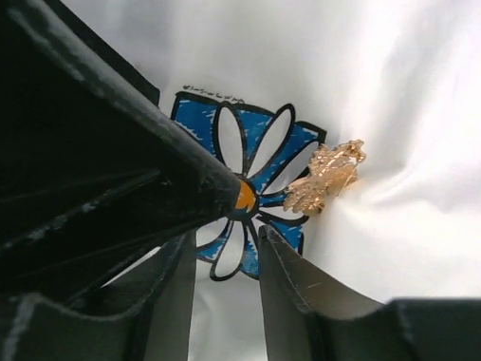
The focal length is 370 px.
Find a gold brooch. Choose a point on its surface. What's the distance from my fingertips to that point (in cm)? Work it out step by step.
Where the fingertips would meet: at (226, 234), depth ≈ 14.9 cm
Gold brooch: at (333, 171), depth ≈ 15.8 cm
Forward = object depth − fingertip depth = 15.8 − 14.9 = 0.9 cm
Right of the fingertips ≈ 4.6 cm
Down from the fingertips ≈ -2.6 cm
Total distance = √(forward² + right² + down²) = √(0.9² + 4.6² + (-2.6)²) = 5.4 cm
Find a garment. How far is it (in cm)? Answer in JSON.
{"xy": [398, 56], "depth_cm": 16.0}
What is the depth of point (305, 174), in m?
0.162
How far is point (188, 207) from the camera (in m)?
0.093
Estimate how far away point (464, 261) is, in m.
0.172
